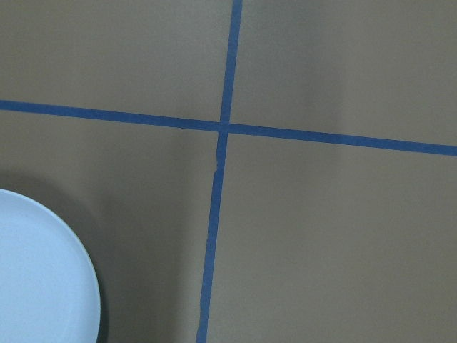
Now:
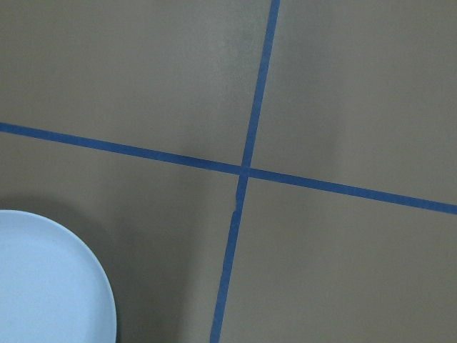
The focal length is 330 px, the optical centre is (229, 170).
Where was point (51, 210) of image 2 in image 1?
[21, 184]
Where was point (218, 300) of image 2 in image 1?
[206, 264]
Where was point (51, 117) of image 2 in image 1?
[9, 85]
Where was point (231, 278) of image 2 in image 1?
[218, 240]
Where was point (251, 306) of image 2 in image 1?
[241, 268]
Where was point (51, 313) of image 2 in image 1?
[33, 290]
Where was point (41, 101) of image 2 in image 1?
out of view
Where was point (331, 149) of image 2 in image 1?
[316, 96]
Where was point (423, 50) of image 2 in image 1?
out of view
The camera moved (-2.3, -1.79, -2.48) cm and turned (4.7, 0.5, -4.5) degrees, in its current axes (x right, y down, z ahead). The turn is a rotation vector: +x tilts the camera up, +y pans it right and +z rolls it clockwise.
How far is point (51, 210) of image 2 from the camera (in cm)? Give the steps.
Same point in image 1: (21, 184)
Lens distortion: small
Without the rotation = (21, 184) rotated by (-4.7, -0.5, 4.5) degrees = (14, 195)
Disparity in x = 14 - 51 = -37 px
Pixels from centre = 14 - 229 = -215 px
Depth = (focal length * move right - pixels from centre * move ahead) / disparity = (330 * (-2.3) - (-215) * (-2.48)) / (-37) = (-759 - 533.2) / (-37) = -1292.2 / (-37) = 34.9 cm
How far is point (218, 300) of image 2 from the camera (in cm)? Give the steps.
Same point in image 1: (206, 264)
Lens distortion: small
Without the rotation = (206, 264) rotated by (-4.7, -0.5, 4.5) degrees = (194, 292)
Disparity in x = 194 - 218 = -24 px
Pixels from centre = 194 - 229 = -35 px
Depth = (focal length * move right - pixels from centre * move ahead) / disparity = (330 * (-2.3) - (-35) * (-2.48)) / (-24) = (-759 - 86.8) / (-24) = -845.8 / (-24) = 35.2 cm
